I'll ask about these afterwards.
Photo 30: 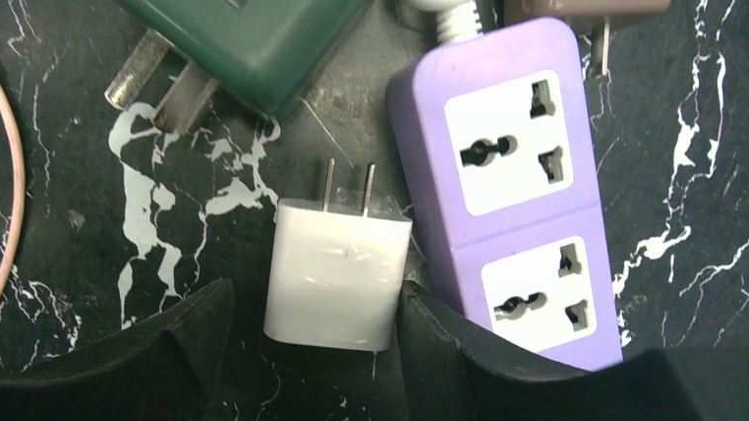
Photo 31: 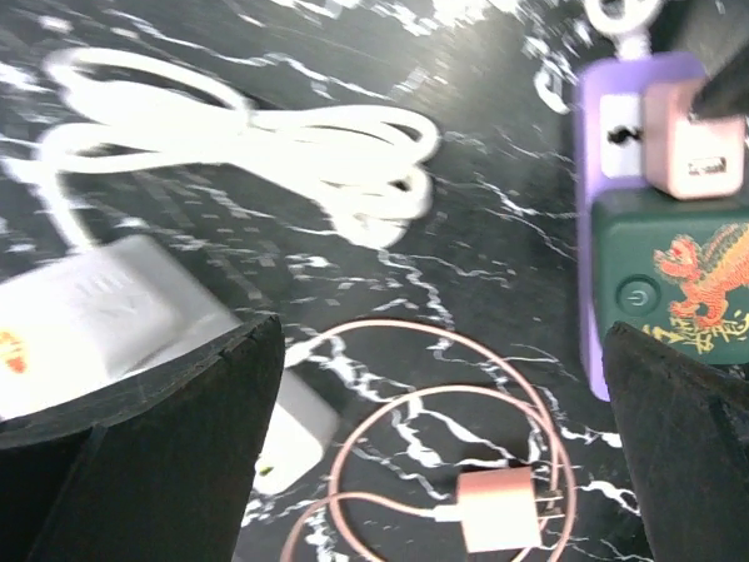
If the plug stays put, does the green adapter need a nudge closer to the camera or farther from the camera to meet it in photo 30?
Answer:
farther
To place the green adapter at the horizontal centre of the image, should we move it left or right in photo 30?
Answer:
right
